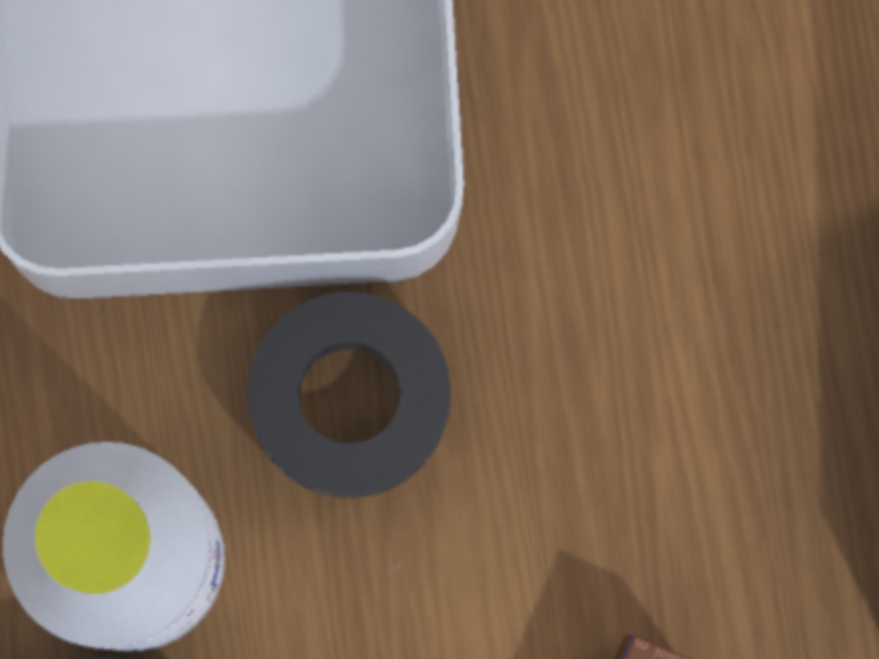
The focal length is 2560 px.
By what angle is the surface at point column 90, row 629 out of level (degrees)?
~58 deg
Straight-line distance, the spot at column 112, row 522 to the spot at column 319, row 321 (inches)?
~5 inches
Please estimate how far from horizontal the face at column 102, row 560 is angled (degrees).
~0 deg
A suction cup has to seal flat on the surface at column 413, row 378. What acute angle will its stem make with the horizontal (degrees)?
~90 deg
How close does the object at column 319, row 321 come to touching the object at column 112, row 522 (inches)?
~1 inch
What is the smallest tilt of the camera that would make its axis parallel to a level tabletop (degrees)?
~82 deg
